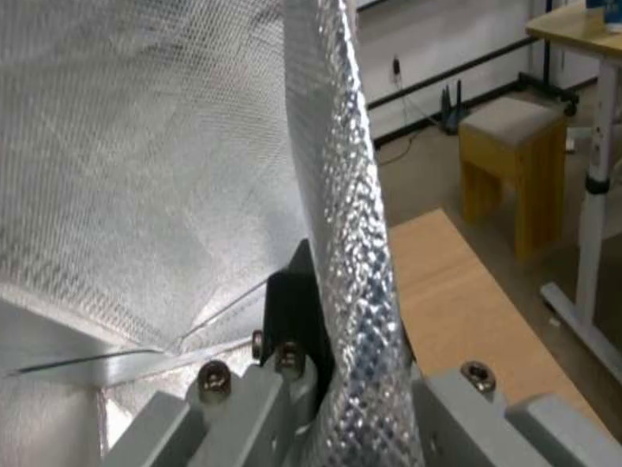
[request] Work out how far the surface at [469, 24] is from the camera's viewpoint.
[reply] 106.6 inches
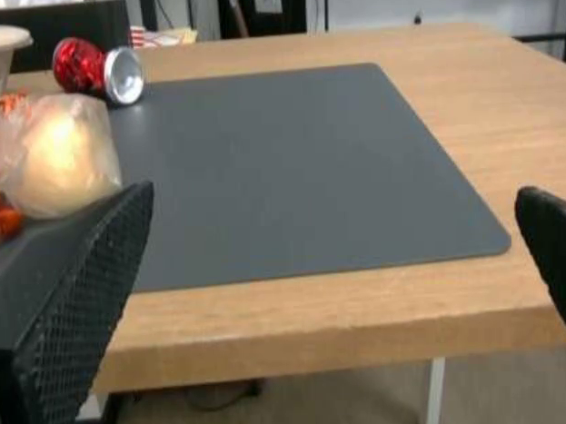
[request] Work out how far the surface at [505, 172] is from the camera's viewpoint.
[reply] 12.3 inches
